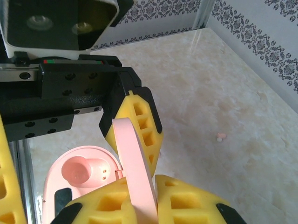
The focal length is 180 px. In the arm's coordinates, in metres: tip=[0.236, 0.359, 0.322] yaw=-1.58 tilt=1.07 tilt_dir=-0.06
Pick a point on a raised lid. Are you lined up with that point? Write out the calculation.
Raised lid: pixel (132, 159)
Spot straight below the gripper: (150, 183)
Error right in the picture: about -0.009 m
Error up in the picture: about 0.001 m
Picture right, in the arm's axes = (cos(yaw), sin(yaw)) = (cos(-1.58), sin(-1.58)) = (-0.009, -1.000)
Picture up, in the arm's axes = (-sin(yaw), cos(yaw)) = (1.000, -0.009)
Move = error right * picture right + error up * picture up = -0.009 * (-0.009, -1.000) + 0.001 * (1.000, -0.009) = (0.001, 0.009) m
New position = tip + move = (0.236, 0.359) + (0.001, 0.009) = (0.237, 0.368) m
Length of the move = sqrt(0.001^2 + 0.009^2) = 0.009 m
Lined up (within 0.02 m)? 0.009 < 0.02, so yes
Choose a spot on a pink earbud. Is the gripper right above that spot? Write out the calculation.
Pink earbud: pixel (220, 137)
Spot straight below the gripper: (150, 183)
Error right in the picture: about 0.210 m
Error up in the picture: about 0.195 m
Picture right, in the arm's axes = (cos(yaw), sin(yaw)) = (cos(-1.58), sin(-1.58)) = (-0.009, -1.000)
Picture up, in the arm's axes = (-sin(yaw), cos(yaw)) = (1.000, -0.009)
Move = error right * picture right + error up * picture up = 0.210 * (-0.009, -1.000) + 0.195 * (1.000, -0.009) = (0.193, -0.212) m
New position = tip + move = (0.236, 0.359) + (0.193, -0.212) = (0.429, 0.147) m
Length of the move = sqrt(0.193^2 + (-0.212)^2) = 0.287 m
Lined up (within 0.02 m)? 0.287 >= 0.02, so no
